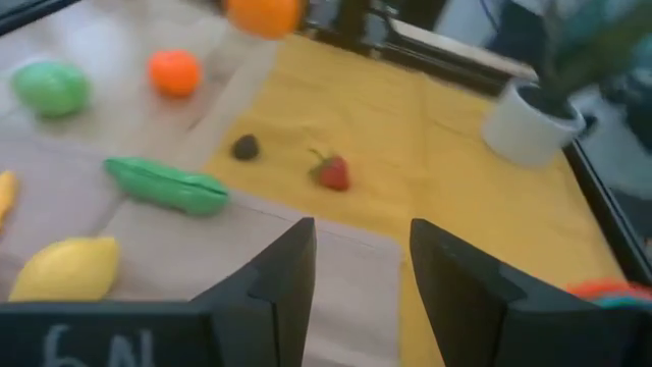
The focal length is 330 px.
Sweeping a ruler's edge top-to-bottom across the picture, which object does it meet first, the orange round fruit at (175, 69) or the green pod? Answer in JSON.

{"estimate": "the orange round fruit"}

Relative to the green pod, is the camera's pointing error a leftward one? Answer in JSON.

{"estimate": "no"}

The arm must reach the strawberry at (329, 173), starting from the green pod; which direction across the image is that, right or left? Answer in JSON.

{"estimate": "right"}

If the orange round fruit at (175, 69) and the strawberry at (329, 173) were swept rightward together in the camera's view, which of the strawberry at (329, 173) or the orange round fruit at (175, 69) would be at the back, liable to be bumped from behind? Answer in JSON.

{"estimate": "the orange round fruit"}

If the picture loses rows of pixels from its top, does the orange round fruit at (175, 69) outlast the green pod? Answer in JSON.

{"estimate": "no"}

